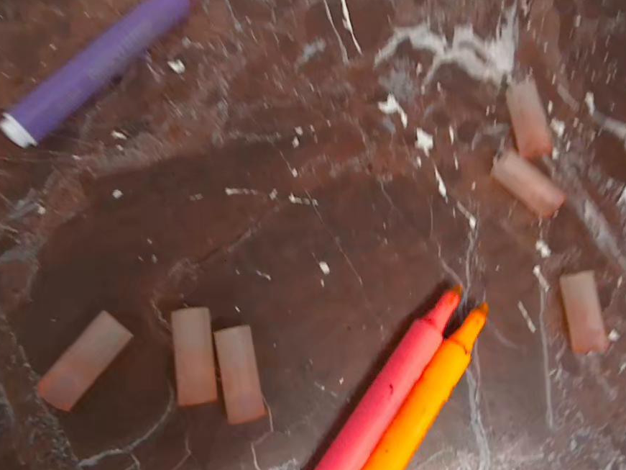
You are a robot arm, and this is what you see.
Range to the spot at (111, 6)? That's 23.6 cm.
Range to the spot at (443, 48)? That's 26.7 cm.
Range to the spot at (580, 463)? That's 23.1 cm.
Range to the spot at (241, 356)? That's 20.2 cm.
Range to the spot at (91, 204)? That's 21.4 cm.
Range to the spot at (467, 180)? That's 25.3 cm.
